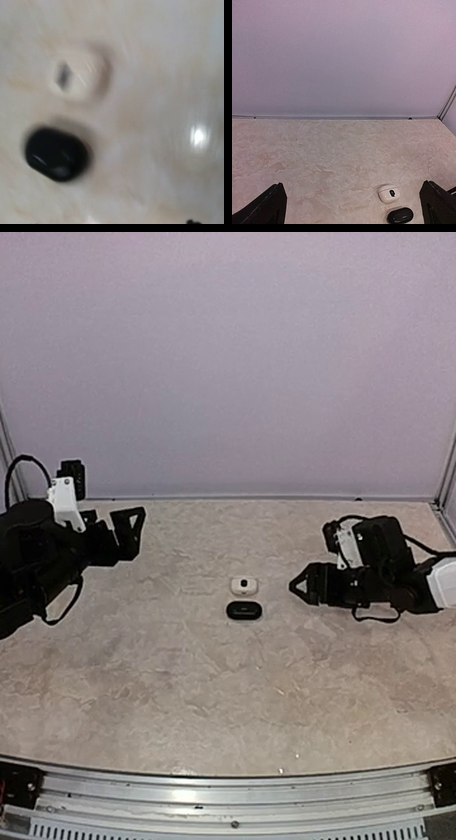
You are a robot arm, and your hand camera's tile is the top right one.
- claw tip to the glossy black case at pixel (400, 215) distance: 30cm
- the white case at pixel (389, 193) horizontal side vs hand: Right
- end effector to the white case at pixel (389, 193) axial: 17cm
